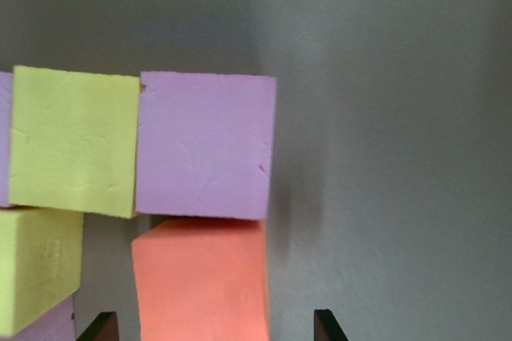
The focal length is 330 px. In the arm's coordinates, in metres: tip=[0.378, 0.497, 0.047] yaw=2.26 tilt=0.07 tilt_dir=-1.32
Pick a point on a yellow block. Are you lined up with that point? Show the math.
Yellow block: pixel (21, 254)
Spot straight below the gripper: (216, 314)
Gap right in the picture ≈ -0.093 m
Gap up in the picture ≈ 0.031 m
Picture right, in the arm's axes = (cos(yaw), sin(yaw)) = (cos(2.26), sin(2.26)) = (-0.636, 0.772)
Picture up, in the arm's axes = (-sin(yaw), cos(yaw)) = (-0.772, -0.636)
Move = gap right * picture right + gap up * picture up = -0.093 * (-0.636, 0.772) + 0.031 * (-0.772, -0.636) = (0.035, -0.092) m
Target = tip + move = (0.378, 0.497) + (0.035, -0.092) = (0.413, 0.405) m
Distance to move = sqrt(0.035^2 + (-0.092)^2) = 0.098 m
Lined up (within 0.02 m)? 0.098 >= 0.02, so no
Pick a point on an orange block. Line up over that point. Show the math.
Orange block: pixel (200, 269)
Spot straight below the gripper: (216, 314)
Gap right in the picture ≈ -0.005 m
Gap up in the picture ≈ 0.027 m
Picture right, in the arm's axes = (cos(yaw), sin(yaw)) = (cos(2.26), sin(2.26)) = (-0.636, 0.772)
Picture up, in the arm's axes = (-sin(yaw), cos(yaw)) = (-0.772, -0.636)
Move = gap right * picture right + gap up * picture up = -0.005 * (-0.636, 0.772) + 0.027 * (-0.772, -0.636) = (-0.018, -0.021) m
Target = tip + move = (0.378, 0.497) + (-0.018, -0.021) = (0.360, 0.476) m
Distance to move = sqrt((-0.018)^2 + (-0.021)^2) = 0.028 m
Lined up already (within 0.02 m)? 0.028 >= 0.02, so no
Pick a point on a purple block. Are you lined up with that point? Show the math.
Purple block: pixel (205, 138)
Spot straight below the gripper: (216, 314)
Gap right in the picture ≈ -0.003 m
Gap up in the picture ≈ 0.085 m
Picture right, in the arm's axes = (cos(yaw), sin(yaw)) = (cos(2.26), sin(2.26)) = (-0.636, 0.772)
Picture up, in the arm's axes = (-sin(yaw), cos(yaw)) = (-0.772, -0.636)
Move = gap right * picture right + gap up * picture up = -0.003 * (-0.636, 0.772) + 0.085 * (-0.772, -0.636) = (-0.064, -0.056) m
Target = tip + move = (0.378, 0.497) + (-0.064, -0.056) = (0.314, 0.441) m
Distance to move = sqrt((-0.064)^2 + (-0.056)^2) = 0.085 m
Lined up (within 0.02 m)? 0.085 >= 0.02, so no
